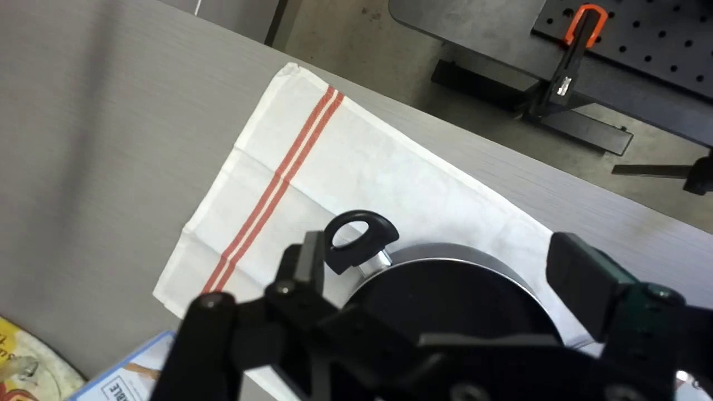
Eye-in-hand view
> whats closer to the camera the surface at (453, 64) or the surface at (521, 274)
The surface at (521, 274).
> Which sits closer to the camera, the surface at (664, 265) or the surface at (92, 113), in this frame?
The surface at (664, 265).
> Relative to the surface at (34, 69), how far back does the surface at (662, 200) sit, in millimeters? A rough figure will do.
660 mm.
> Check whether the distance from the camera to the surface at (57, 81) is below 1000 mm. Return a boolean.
True
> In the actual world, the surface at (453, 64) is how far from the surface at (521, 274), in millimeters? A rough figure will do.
1012 mm.
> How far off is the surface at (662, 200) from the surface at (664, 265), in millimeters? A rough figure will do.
1026 mm.
